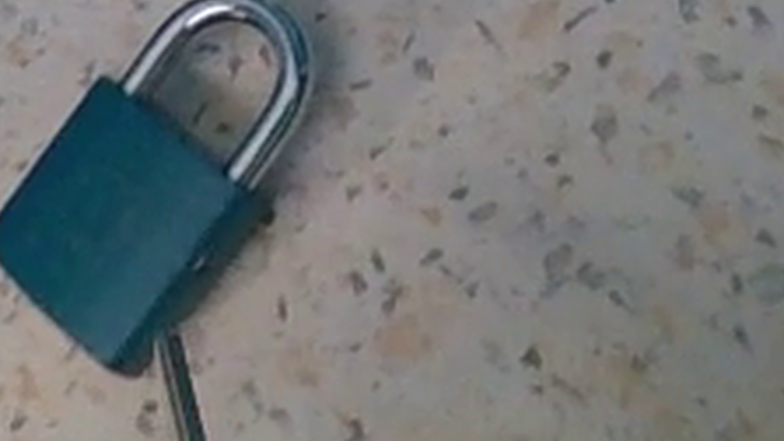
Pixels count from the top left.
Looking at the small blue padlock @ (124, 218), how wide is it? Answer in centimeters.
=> 2.4 centimeters
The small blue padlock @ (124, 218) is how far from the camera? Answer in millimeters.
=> 148 millimeters
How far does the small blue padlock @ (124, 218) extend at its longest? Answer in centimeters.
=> 4.2 centimeters
